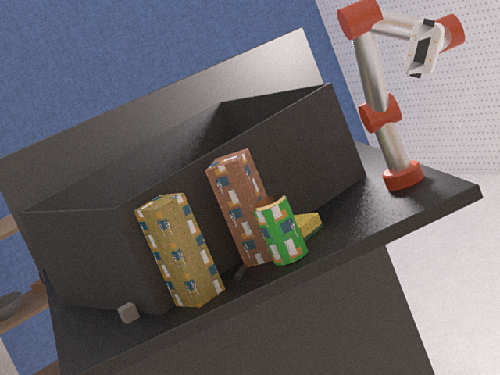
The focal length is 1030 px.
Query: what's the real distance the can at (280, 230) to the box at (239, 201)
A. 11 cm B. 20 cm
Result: A
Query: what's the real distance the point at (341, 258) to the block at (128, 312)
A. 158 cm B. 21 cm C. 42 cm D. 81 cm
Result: C
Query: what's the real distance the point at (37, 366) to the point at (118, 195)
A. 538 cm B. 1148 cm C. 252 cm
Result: C
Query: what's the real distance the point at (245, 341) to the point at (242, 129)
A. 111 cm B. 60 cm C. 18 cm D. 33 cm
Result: B
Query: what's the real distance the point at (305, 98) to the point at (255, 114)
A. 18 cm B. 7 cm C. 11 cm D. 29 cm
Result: D
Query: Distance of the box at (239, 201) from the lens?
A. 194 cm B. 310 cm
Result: A
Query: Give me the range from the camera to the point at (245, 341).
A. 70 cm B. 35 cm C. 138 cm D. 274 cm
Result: D
